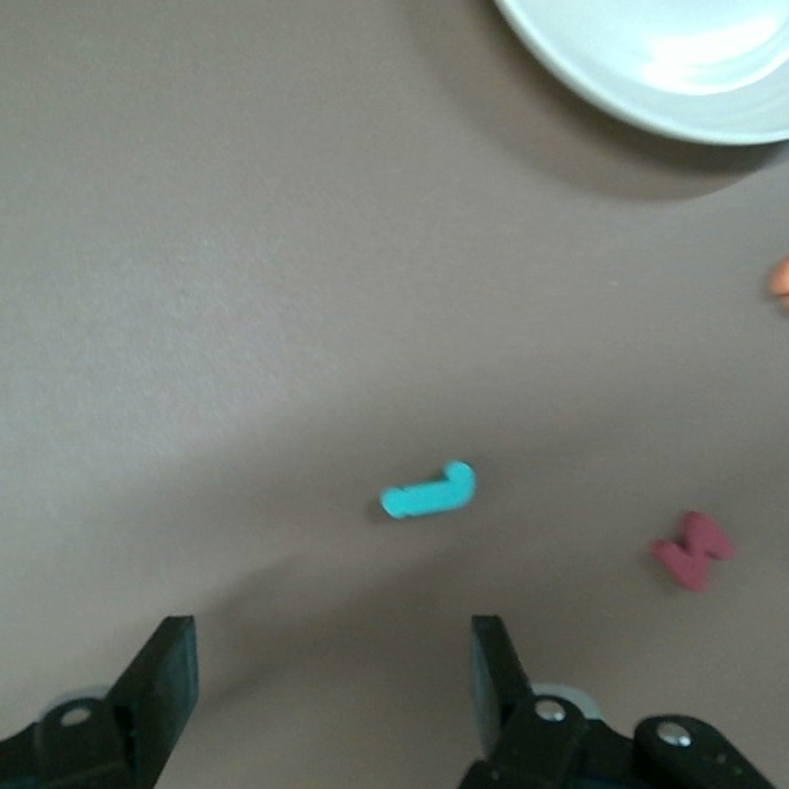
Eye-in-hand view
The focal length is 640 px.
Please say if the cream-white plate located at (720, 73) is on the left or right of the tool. Right
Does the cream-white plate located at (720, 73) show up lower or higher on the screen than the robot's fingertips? Higher
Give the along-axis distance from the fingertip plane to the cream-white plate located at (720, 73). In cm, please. 10.0 centimetres
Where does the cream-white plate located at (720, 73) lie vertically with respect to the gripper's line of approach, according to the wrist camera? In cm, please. Up: 18.3 centimetres
